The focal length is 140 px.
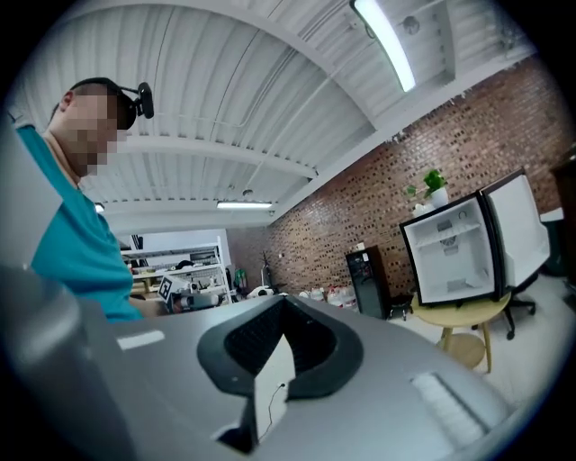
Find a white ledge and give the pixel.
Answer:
[445,235]

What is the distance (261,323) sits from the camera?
2.84 inches

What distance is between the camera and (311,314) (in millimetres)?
71

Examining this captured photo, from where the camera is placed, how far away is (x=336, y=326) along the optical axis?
5.8 centimetres

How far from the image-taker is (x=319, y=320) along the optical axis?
0.209 feet

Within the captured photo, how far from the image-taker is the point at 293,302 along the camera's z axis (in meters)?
0.09

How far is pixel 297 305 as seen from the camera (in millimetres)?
83
